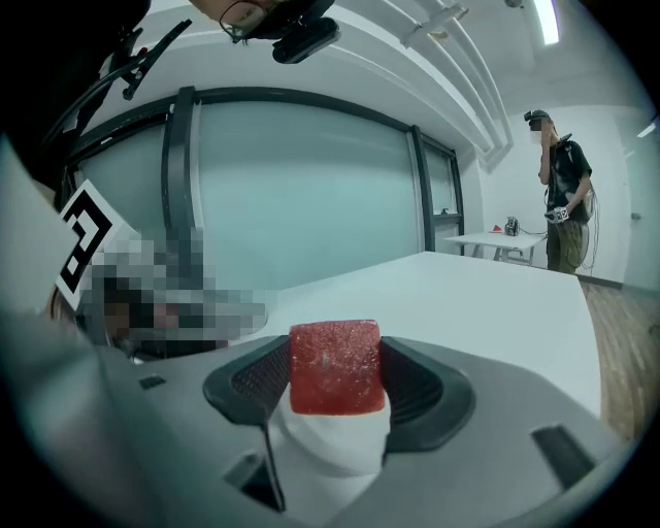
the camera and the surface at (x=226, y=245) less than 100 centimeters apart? yes
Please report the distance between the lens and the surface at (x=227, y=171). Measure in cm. 59.9 centimeters
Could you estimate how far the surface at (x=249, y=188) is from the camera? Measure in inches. 26.1 inches
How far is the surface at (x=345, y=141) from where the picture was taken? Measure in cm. 85.5 centimeters
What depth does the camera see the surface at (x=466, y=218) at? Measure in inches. 64.0 inches
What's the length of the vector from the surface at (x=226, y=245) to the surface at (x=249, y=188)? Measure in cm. 29.7 centimeters
